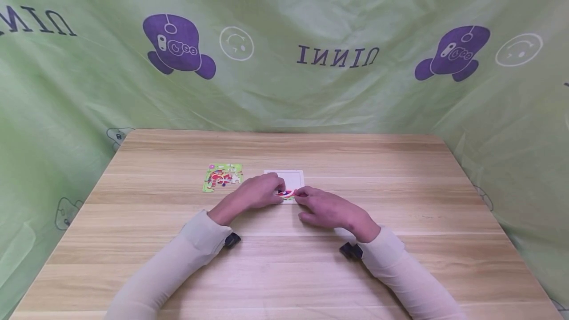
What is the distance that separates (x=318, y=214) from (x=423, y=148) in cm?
47.9

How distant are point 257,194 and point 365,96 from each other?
0.413m

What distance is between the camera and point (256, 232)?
1.544 feet

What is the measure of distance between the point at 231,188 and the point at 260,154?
0.144 meters

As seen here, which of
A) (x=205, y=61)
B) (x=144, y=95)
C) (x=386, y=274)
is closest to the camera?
(x=386, y=274)

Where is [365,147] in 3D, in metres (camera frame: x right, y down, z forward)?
(0.253, -0.043, 0.650)

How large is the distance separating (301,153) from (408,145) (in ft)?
1.146

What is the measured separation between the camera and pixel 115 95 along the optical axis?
1.828 feet

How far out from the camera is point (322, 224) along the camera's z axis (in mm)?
404

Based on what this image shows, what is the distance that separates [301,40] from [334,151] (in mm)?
343

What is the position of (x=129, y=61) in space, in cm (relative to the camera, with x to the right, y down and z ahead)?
(-35.2, -24.7, 46.6)

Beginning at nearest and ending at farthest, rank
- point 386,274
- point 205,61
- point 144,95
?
point 386,274, point 205,61, point 144,95

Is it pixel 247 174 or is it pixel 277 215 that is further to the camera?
pixel 247 174

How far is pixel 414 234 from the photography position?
1.580ft

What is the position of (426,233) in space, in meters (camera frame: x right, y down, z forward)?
(0.329, 0.190, 0.483)

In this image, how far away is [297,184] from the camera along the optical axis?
553 millimetres

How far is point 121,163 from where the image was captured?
1.884ft

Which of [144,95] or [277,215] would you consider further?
[144,95]

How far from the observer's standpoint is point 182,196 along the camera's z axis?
51.6cm

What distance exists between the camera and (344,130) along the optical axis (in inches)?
26.64

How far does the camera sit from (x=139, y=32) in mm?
395

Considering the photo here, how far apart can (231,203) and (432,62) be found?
0.593 metres

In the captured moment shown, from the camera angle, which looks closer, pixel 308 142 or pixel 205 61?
pixel 205 61
